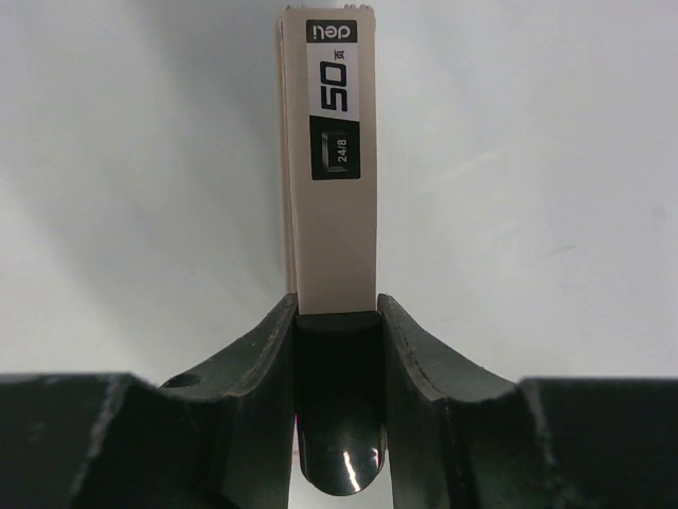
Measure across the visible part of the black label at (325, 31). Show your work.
Real span ≈ 1.4 cm
Edge pixels: (306, 31), (356, 31)
Apparent span = 356 - 306 = 50 px
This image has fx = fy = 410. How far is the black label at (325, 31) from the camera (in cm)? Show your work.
Distance from the camera = focal length · real span / apparent span = 410 · 1.4 / 50 = 11.5 cm
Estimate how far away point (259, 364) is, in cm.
8.6
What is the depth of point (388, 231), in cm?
19.7
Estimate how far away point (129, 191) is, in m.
0.20
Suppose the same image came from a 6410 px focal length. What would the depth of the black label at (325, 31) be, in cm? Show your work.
Distance from the camera = focal length · real span / apparent span = 6410 · 1.4 / 50 = 179.5 cm
